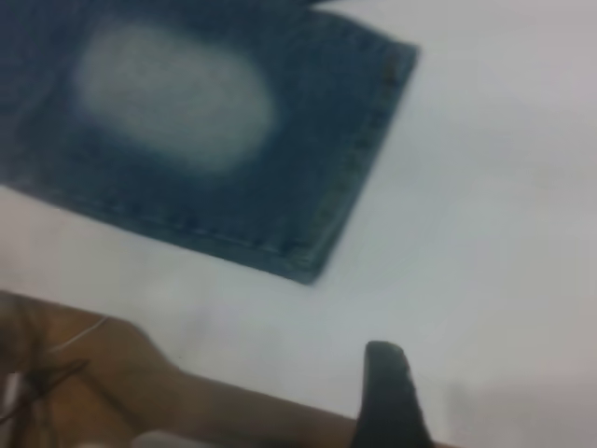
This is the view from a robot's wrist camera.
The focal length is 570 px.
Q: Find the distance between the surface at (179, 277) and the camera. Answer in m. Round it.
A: Roughly 0.43 meters.
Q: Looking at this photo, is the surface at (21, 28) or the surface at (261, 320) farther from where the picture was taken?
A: The surface at (21, 28).
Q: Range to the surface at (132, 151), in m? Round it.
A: Roughly 0.46 meters.
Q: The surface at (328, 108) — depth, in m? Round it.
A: Roughly 0.42 meters.
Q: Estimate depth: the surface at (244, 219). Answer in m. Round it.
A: Roughly 0.42 meters.
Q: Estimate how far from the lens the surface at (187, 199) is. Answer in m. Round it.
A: Roughly 0.44 meters.
